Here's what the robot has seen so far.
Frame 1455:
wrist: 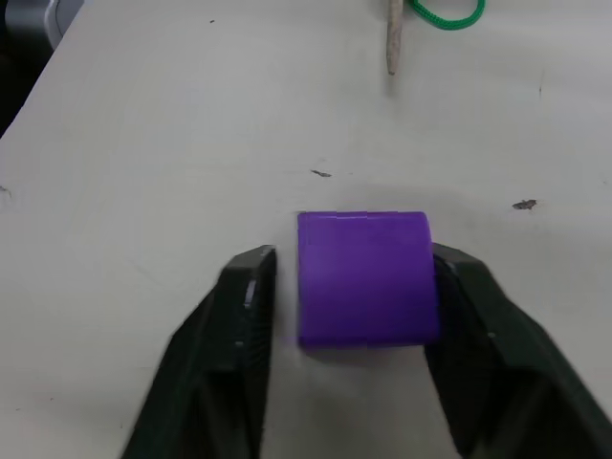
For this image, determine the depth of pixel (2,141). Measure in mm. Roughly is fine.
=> 115 millimeters
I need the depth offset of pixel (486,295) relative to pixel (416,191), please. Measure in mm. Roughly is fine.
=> -42 millimeters
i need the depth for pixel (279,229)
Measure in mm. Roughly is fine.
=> 106 millimeters
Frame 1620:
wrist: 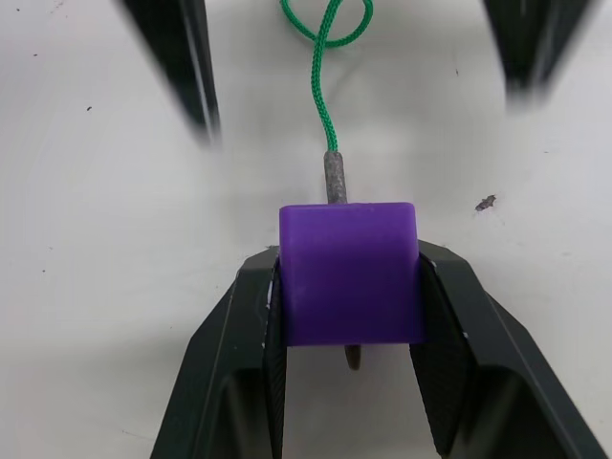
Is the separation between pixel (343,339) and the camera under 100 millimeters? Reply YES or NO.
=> YES
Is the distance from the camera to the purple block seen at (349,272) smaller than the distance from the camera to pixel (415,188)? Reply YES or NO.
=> YES
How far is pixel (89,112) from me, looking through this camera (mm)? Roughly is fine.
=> 108 millimeters
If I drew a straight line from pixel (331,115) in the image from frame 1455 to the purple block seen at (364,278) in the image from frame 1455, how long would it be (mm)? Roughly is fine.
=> 61 millimeters
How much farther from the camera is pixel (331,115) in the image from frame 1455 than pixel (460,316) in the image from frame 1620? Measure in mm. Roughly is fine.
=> 55 millimeters
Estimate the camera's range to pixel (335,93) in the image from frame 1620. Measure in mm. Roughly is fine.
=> 117 millimeters
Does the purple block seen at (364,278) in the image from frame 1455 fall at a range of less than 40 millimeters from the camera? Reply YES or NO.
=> NO
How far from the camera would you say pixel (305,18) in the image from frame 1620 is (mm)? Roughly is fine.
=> 124 millimeters
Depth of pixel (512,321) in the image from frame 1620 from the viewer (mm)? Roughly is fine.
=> 63 millimeters
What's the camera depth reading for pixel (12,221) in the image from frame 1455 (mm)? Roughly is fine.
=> 106 millimeters
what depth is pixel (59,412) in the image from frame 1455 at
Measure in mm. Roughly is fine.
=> 87 millimeters
